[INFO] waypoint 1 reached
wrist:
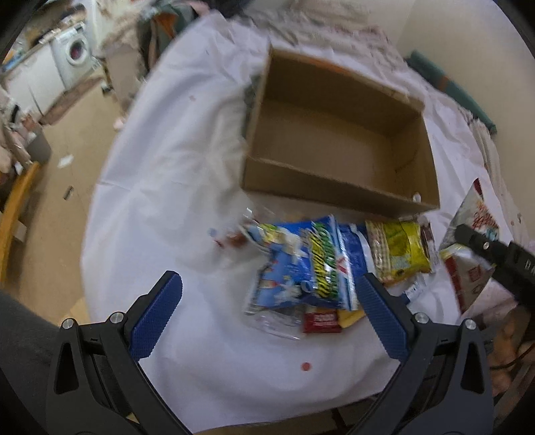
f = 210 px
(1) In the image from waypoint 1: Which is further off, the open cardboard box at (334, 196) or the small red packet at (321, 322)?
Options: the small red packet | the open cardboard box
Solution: the open cardboard box
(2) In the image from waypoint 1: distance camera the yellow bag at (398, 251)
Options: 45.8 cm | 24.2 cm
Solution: 24.2 cm
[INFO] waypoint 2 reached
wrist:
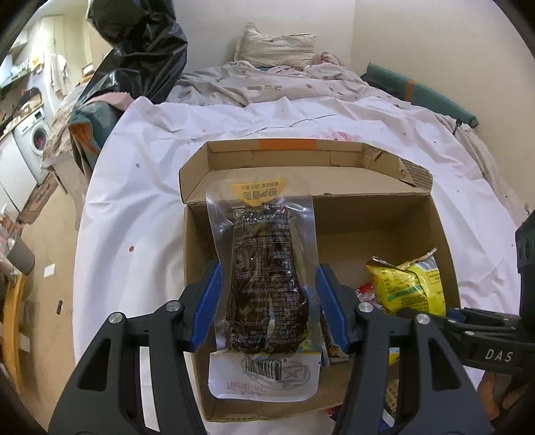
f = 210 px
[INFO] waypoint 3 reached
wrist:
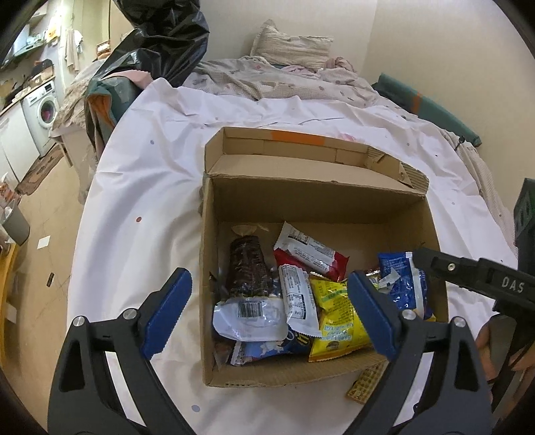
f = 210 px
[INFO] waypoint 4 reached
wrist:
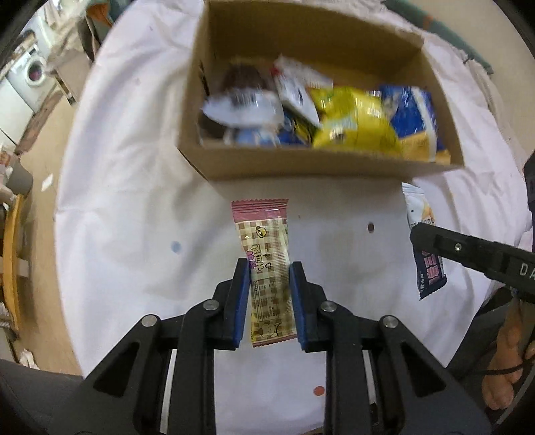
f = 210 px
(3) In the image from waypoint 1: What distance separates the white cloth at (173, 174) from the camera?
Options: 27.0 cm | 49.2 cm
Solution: 27.0 cm
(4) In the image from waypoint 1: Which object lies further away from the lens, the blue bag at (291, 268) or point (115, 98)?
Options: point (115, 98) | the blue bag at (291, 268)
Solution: point (115, 98)
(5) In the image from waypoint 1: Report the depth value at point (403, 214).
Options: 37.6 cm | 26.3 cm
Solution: 26.3 cm
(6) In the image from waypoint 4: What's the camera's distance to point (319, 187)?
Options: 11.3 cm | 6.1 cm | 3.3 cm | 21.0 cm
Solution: 21.0 cm
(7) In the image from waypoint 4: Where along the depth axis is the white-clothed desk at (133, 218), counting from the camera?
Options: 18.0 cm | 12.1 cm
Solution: 18.0 cm
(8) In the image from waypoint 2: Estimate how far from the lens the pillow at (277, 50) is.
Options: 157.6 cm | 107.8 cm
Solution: 107.8 cm
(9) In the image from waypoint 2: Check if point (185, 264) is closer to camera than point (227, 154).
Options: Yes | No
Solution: Yes
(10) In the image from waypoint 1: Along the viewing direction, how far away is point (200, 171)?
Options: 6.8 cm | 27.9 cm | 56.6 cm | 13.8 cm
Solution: 27.9 cm
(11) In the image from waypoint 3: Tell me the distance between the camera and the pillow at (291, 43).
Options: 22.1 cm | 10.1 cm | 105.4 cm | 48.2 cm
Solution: 105.4 cm
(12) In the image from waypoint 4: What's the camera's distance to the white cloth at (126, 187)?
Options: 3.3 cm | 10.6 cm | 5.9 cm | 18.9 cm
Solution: 18.9 cm
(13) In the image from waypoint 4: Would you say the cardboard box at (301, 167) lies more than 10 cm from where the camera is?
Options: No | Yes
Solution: Yes
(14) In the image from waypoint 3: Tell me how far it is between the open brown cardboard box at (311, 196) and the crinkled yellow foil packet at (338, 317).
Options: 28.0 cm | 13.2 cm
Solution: 13.2 cm
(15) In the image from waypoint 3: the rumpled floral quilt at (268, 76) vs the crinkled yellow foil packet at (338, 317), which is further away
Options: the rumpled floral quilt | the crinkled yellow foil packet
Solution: the rumpled floral quilt
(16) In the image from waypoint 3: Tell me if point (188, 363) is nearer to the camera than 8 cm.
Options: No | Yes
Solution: No
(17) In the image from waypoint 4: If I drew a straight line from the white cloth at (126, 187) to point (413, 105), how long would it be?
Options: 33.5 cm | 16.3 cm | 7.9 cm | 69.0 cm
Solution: 33.5 cm
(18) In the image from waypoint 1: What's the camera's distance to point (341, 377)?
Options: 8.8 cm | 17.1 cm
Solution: 17.1 cm
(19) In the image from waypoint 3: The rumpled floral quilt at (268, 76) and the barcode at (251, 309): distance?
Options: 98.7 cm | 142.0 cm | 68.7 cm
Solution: 98.7 cm
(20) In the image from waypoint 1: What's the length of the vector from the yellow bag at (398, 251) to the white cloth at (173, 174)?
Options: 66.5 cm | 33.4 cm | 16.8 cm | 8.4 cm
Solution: 33.4 cm
